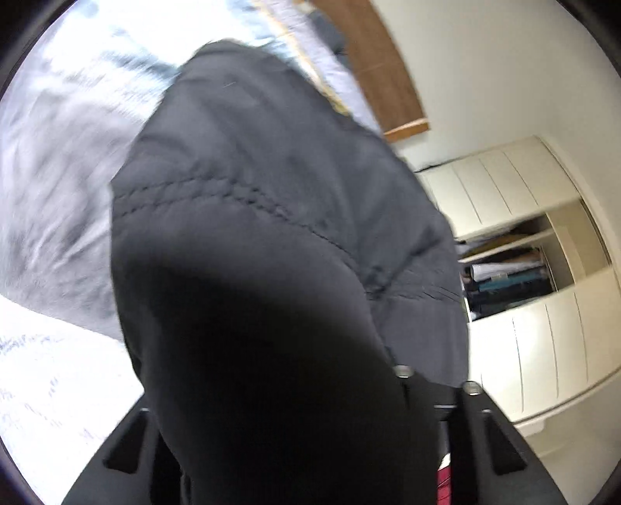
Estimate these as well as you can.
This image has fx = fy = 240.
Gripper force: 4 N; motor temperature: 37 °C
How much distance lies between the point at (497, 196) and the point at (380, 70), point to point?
4.4ft
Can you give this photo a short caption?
A gripper with dark grey stitched fabric bunched up in front of it in a room with white furniture.
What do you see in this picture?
Dark grey fabric with a stitched seam fills the middle of the view between black gripper fingers, with pale bedding-like cloth on the left, something brown and wooden at the top, and a white cabinet with an open shelf on the right.
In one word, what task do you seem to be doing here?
Folding
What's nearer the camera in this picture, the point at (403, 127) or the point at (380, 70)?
The point at (380, 70)
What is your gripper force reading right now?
My gripper force reads 4 N.
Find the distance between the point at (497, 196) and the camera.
4.9ft
